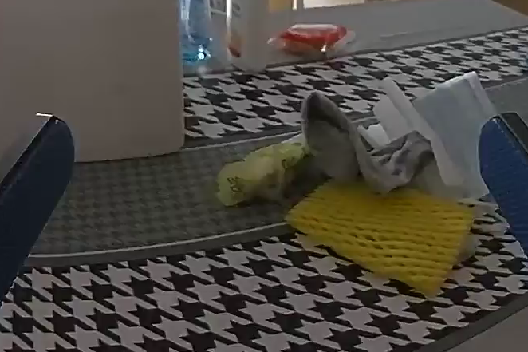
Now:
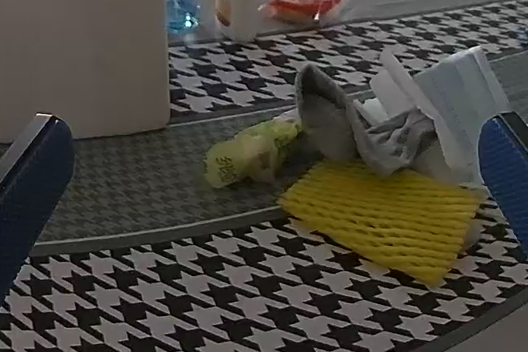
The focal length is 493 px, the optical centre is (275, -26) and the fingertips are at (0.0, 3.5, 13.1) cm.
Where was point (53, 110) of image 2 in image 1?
[56, 116]
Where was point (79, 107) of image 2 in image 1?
[98, 129]
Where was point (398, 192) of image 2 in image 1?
[398, 208]
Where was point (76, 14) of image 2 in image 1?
[93, 45]
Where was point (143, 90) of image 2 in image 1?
[158, 116]
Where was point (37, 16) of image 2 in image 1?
[56, 45]
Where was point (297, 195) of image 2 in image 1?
[304, 212]
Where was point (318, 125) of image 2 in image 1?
[323, 148]
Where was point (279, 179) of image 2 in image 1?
[287, 197]
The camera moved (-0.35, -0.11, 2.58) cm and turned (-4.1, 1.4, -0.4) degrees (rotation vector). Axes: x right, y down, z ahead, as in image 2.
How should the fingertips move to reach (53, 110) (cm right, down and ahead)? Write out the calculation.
In image 1: (56, 116)
Lens distortion: too large to triangulate
Depth ≈ 31.7 cm
Right of the camera ≈ -15.8 cm
Down from the camera ≈ 9.7 cm
From the fingertips = (right, down, depth) - fingertips = (-15.8, 9.7, 31.7) - (0.0, 3.5, 13.1) = (-15.8, 6.2, 18.6) cm
Is that point where the fingertips would close? no
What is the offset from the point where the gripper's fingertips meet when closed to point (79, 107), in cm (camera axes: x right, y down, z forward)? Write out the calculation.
In image 1: (98, 129)
Lens distortion: too large to triangulate
Depth ≈ 32.3 cm
Right of the camera ≈ -14.0 cm
Down from the camera ≈ 9.5 cm
From the fingertips = (right, down, depth) - fingertips = (-14.0, 9.5, 32.3) - (0.0, 3.5, 13.1) = (-14.0, 6.0, 19.2) cm
Is that point where the fingertips would close? no
